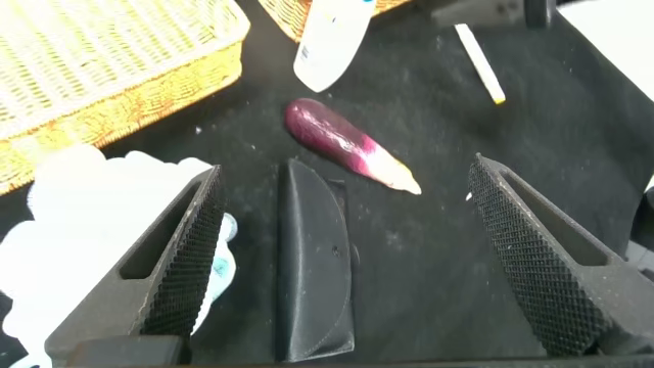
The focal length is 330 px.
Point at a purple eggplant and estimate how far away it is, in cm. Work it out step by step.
Position in the image: (323, 131)
Edges: (287, 108), (420, 192)
Span in pixels = sqrt((420 - 287)^2 + (192 - 108)^2) = 157 px
Physical span ≈ 17.5 cm
Depth = focal length * physical span / span in pixels = 330 * 17.5 / 157 = 36.8 cm
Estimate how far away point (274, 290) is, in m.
0.29
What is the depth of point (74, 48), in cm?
32.2
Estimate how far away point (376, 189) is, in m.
0.36
